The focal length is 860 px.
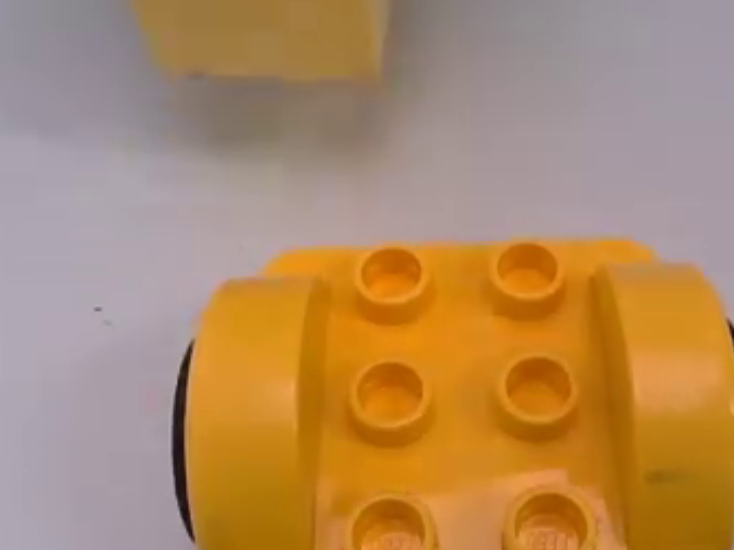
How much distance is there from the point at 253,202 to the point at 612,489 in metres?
0.078

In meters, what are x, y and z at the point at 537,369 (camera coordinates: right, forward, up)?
(0.019, 0.093, -0.010)

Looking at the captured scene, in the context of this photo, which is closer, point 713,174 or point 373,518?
point 373,518

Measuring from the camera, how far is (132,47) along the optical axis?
16.4 centimetres

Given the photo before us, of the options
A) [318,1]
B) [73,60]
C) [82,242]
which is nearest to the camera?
[318,1]

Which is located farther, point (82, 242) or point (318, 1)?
point (82, 242)

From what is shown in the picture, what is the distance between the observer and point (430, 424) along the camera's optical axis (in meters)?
0.093

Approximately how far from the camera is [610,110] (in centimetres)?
14.5

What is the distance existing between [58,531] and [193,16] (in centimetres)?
7.0

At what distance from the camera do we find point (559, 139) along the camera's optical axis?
0.467 ft

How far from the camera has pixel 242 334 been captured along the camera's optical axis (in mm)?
90

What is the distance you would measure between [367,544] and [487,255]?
40 millimetres

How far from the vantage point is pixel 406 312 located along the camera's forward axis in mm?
101

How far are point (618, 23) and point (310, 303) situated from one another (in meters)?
0.095

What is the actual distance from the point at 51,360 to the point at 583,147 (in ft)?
0.290

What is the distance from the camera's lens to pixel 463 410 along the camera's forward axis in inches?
3.69

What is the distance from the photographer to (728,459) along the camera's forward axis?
0.264 ft

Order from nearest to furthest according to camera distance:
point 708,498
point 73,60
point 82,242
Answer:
point 708,498
point 82,242
point 73,60

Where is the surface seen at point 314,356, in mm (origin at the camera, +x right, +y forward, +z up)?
(-6, 94, -9)

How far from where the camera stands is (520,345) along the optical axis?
98mm

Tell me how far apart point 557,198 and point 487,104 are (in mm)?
23

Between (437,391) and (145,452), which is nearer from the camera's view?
(437,391)

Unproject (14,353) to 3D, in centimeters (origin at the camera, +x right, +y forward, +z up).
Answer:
(-5.0, 13.0, -1.2)
